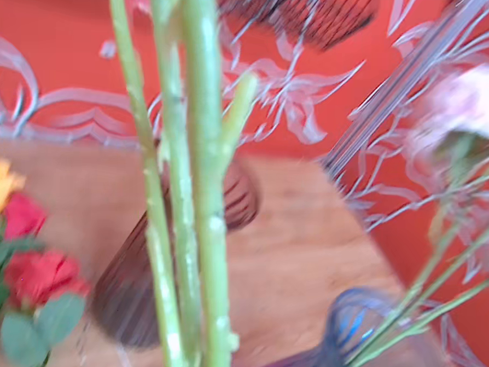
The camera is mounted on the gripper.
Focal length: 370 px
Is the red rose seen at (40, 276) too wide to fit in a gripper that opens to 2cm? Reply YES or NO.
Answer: YES
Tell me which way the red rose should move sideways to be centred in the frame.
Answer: right
